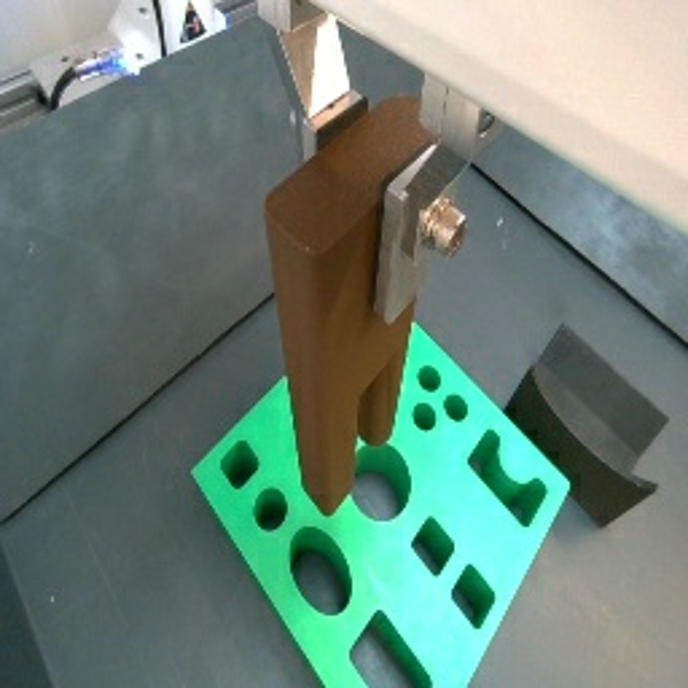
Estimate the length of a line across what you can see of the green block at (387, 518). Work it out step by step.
Real span ≈ 23.2 cm
Edge pixels: (282, 620), (499, 412)
Span in pixels = √((499 − 282)² + (620 − 412)²) = 301 px
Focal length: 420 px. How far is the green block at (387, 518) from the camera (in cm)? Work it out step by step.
Distance from the camera = focal length × real span / span in pixels = 420 × 23.2 / 301 = 32.4 cm
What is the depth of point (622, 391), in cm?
43.0
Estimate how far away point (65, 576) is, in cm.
35.5
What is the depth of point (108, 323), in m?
0.396
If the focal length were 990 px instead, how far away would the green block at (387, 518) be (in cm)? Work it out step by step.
Distance from the camera = focal length × real span / span in pixels = 990 × 23.2 / 301 = 76.3 cm
